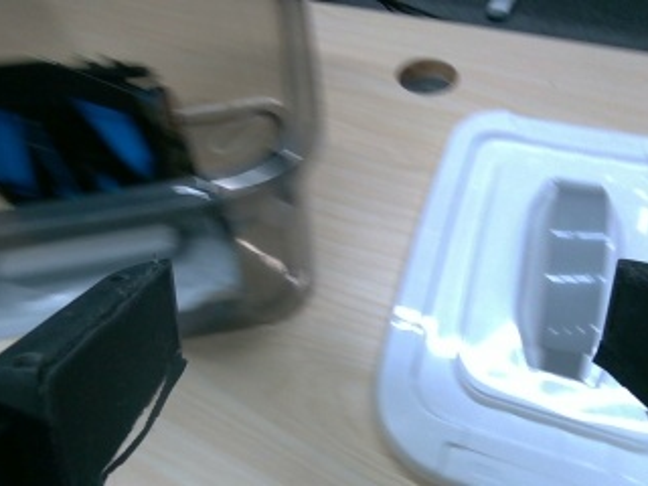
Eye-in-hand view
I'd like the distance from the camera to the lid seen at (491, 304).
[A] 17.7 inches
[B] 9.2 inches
B
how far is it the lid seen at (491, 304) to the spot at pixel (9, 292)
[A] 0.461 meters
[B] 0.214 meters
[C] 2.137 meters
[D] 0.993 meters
B
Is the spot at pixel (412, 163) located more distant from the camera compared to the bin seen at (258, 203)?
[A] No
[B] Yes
B
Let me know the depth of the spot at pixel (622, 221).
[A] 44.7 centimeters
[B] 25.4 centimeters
B
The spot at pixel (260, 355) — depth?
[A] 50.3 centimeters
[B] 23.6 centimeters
B
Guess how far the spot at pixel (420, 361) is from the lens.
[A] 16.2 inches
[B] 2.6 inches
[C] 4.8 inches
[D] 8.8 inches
D
